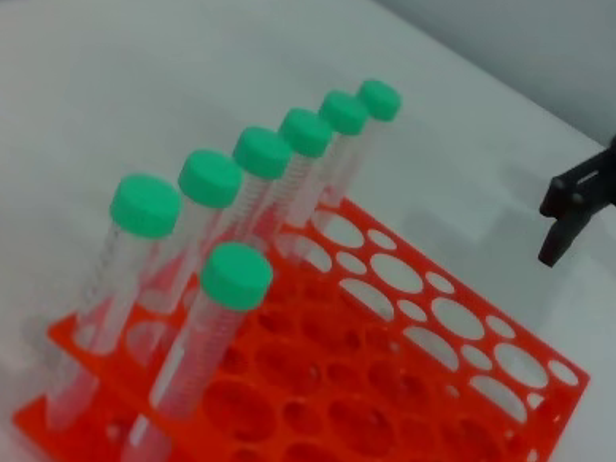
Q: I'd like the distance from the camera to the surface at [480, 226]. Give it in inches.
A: That's 26.1 inches.
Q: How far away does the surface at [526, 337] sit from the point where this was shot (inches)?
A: About 18.3 inches from the camera.
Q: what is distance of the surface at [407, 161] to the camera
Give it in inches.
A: 27.2 inches.
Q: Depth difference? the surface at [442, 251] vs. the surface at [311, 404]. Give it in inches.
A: The surface at [442, 251] sits 9.9 inches further back.
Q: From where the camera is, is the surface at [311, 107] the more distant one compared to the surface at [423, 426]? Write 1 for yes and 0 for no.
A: 1
